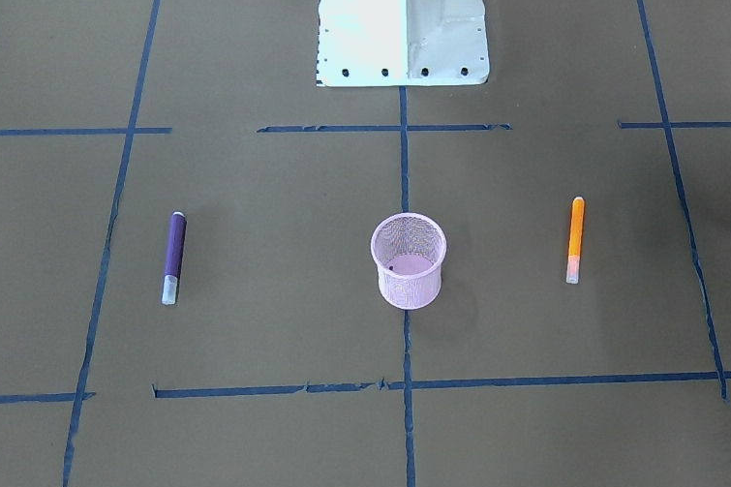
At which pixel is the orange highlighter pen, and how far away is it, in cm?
(576, 240), 92.1 cm
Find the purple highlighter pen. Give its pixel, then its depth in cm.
(177, 229), 90.1 cm
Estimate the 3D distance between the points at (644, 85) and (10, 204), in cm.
94.5
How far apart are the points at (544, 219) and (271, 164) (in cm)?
39.8
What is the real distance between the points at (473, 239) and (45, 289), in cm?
56.7
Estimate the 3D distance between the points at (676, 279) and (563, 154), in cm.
24.7
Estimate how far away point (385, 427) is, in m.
0.814
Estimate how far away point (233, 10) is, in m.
1.077
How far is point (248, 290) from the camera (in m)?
0.881
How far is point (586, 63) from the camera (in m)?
1.065
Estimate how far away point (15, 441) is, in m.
0.786
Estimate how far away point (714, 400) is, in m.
0.846
